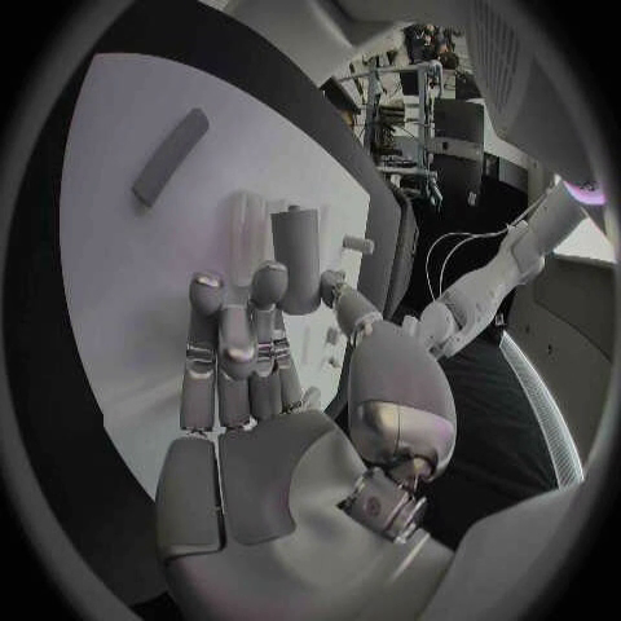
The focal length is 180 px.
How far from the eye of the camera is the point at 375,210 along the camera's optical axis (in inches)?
13.59

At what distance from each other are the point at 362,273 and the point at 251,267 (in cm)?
28.4

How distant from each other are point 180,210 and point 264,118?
0.087m

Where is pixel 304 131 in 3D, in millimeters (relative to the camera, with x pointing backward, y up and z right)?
(-138, 141, -1)

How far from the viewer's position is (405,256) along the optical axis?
106.6cm

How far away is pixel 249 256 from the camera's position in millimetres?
129

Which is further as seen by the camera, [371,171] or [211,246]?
[371,171]

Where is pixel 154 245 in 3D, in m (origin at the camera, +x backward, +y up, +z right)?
(-0.075, 0.030, -0.088)

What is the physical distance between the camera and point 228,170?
9.7cm

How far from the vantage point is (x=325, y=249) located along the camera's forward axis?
0.203 m

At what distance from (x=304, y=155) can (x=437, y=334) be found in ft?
1.298

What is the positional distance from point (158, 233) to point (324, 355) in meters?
0.262

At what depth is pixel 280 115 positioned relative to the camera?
0.369 ft

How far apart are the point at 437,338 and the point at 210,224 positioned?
1.464 feet

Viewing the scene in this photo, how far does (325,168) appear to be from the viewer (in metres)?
0.175

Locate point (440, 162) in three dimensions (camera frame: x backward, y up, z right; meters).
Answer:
(-0.750, 0.743, 0.846)

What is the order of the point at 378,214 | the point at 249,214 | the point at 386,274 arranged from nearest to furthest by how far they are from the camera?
the point at 249,214 < the point at 378,214 < the point at 386,274

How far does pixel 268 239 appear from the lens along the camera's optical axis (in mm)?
138

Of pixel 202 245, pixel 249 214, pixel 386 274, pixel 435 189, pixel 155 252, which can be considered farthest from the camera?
pixel 435 189

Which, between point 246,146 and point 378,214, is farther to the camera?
point 378,214

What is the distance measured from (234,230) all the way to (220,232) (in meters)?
0.011

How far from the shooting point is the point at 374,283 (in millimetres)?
466

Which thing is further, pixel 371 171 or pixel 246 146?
pixel 371 171
